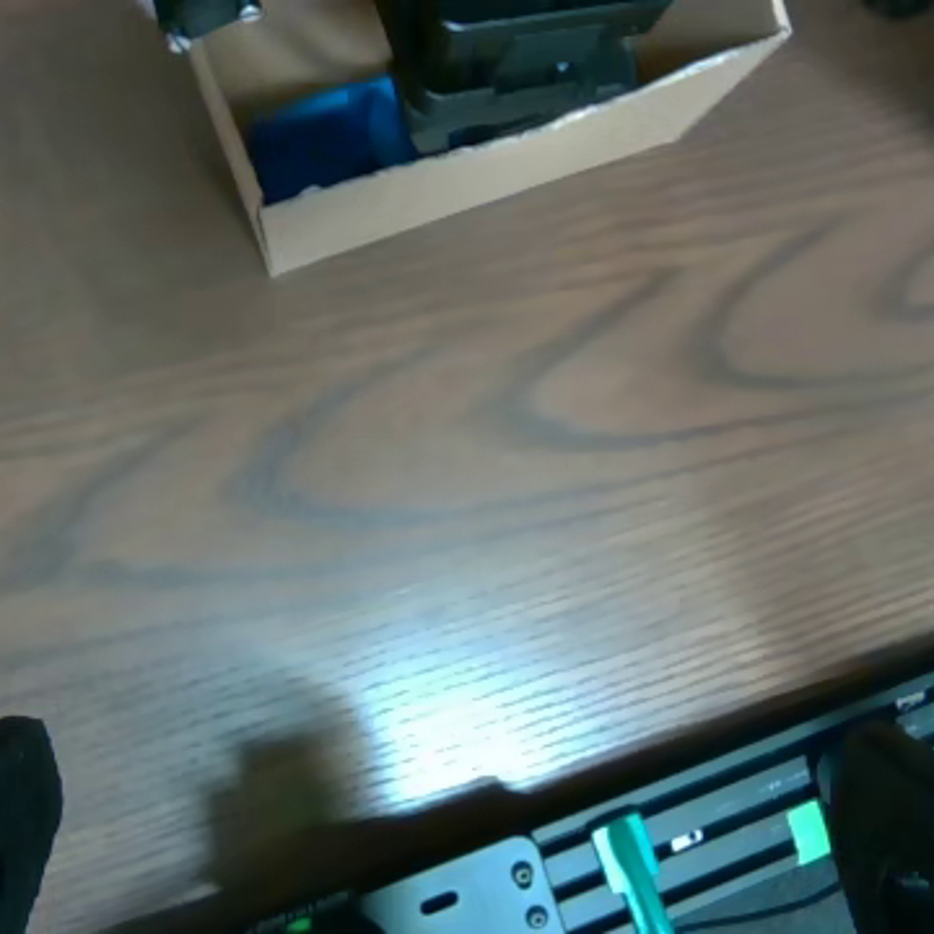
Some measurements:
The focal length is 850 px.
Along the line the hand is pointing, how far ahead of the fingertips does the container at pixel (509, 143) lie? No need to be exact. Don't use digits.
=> twenty-three centimetres
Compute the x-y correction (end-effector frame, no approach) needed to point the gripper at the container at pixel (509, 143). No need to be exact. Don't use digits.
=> right: three centimetres, then up: five centimetres
